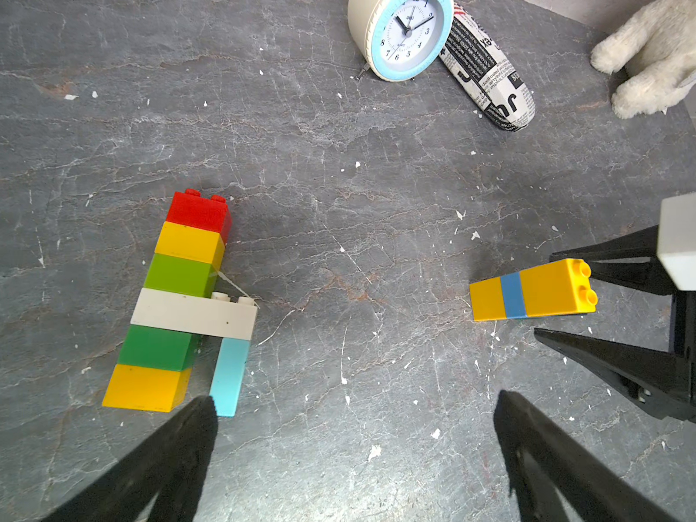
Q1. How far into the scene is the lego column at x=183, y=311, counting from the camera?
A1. I'd estimate 173 mm.

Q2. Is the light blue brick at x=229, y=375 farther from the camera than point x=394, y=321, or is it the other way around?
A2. It's point x=394, y=321.

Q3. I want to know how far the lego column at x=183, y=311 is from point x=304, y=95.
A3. Best guess: 202 mm.

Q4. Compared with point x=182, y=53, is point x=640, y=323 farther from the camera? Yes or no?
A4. yes

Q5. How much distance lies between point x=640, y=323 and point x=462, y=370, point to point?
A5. Estimated: 247 mm.

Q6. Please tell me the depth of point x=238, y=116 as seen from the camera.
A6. That's 243 mm.

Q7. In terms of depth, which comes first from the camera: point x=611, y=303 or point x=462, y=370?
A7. Closer: point x=462, y=370

